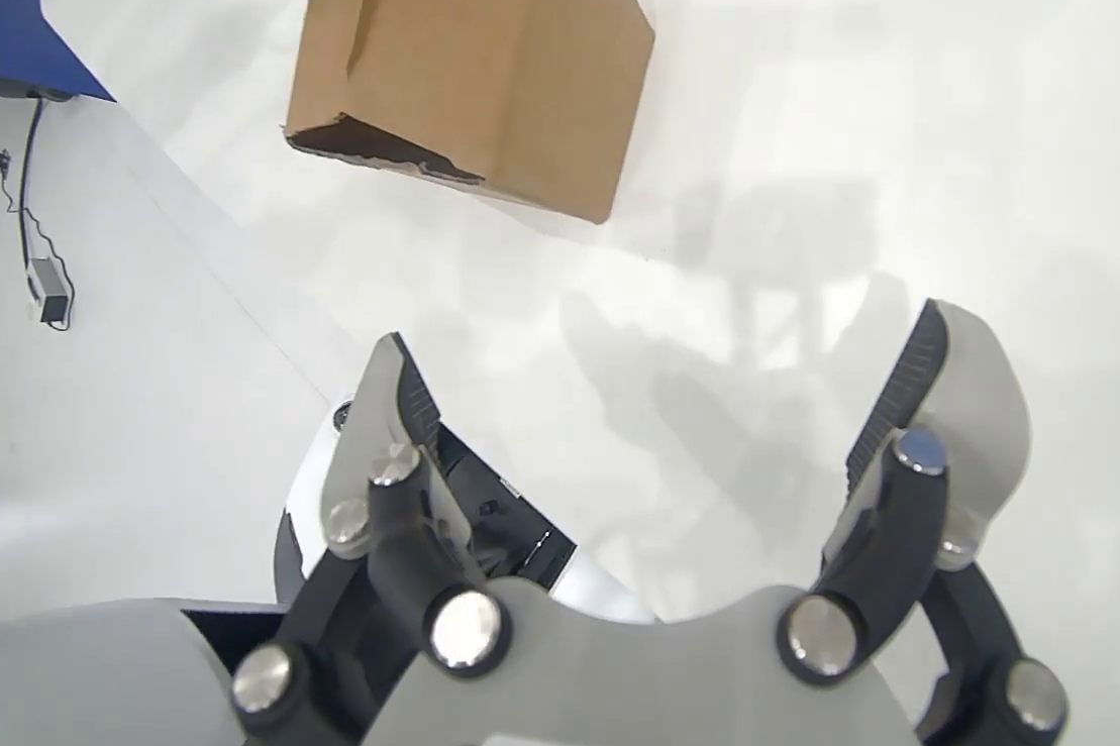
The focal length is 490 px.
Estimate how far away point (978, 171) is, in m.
0.157
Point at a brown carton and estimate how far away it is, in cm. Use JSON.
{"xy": [476, 43], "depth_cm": 11.9}
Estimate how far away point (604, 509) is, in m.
0.205
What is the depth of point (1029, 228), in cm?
15.2
